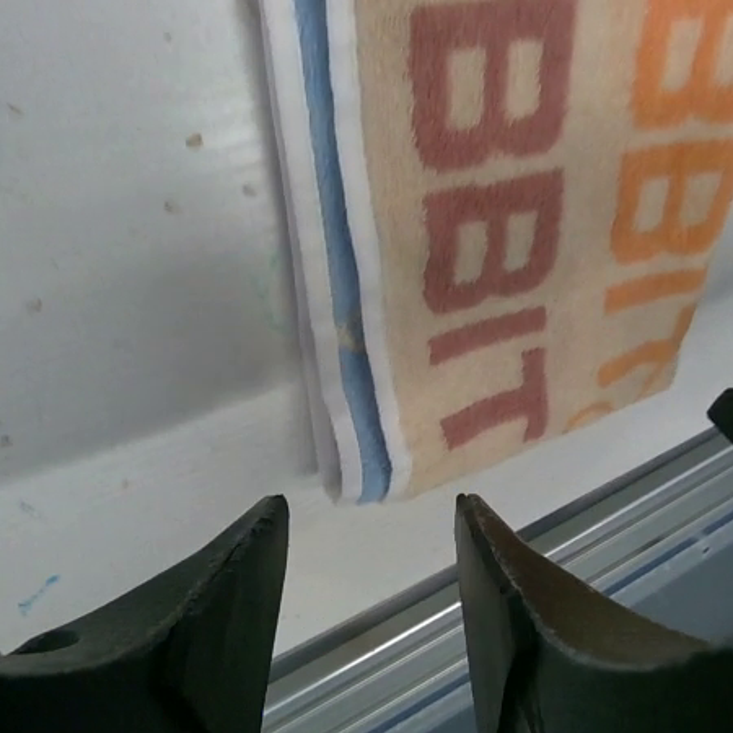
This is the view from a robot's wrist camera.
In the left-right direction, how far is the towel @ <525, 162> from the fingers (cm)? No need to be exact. right 4 centimeters
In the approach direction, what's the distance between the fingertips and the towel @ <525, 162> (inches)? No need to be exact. 3 inches
